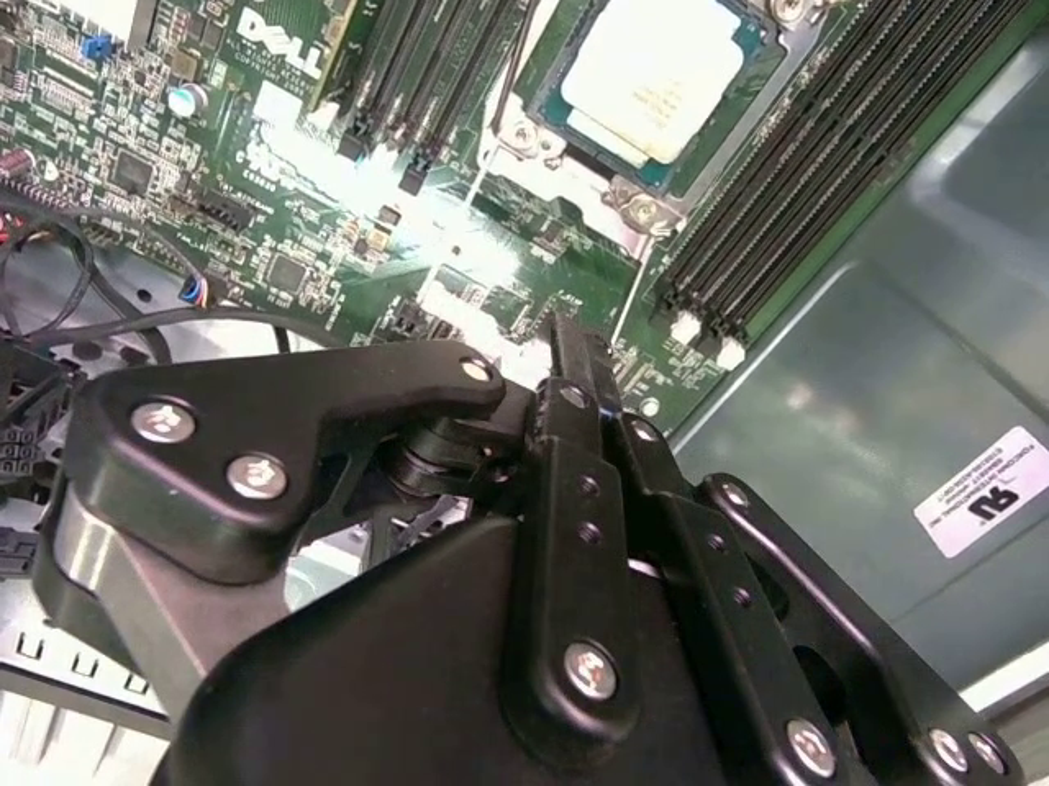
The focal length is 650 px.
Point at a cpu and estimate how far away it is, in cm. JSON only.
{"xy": [656, 74], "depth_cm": 19.1}
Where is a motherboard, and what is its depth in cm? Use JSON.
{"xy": [248, 182], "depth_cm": 22.0}
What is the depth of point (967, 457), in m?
0.150
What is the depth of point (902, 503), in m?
0.161
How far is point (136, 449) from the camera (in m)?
0.064
